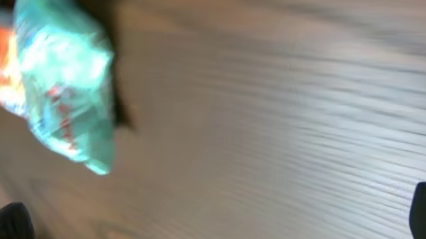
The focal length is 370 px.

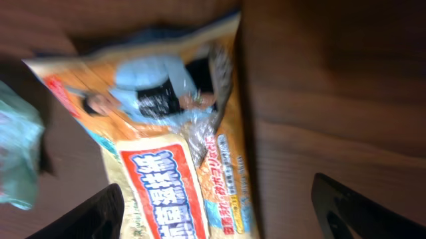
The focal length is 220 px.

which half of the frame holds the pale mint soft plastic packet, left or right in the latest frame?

left

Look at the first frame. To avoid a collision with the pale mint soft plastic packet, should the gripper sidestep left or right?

right

